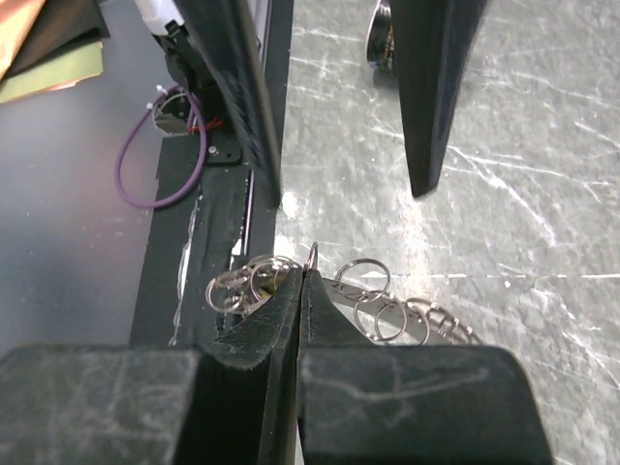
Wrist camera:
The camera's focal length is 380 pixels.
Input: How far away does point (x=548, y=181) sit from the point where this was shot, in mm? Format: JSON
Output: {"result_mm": 438}
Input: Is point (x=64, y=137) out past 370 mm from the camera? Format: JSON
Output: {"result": true}
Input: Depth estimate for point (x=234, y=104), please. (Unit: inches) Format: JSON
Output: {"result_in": 3.9}
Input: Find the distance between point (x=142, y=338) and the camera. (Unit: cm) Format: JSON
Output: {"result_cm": 41.8}
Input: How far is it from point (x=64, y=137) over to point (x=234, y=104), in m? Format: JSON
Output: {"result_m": 0.574}
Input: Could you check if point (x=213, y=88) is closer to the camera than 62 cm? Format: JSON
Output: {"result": true}
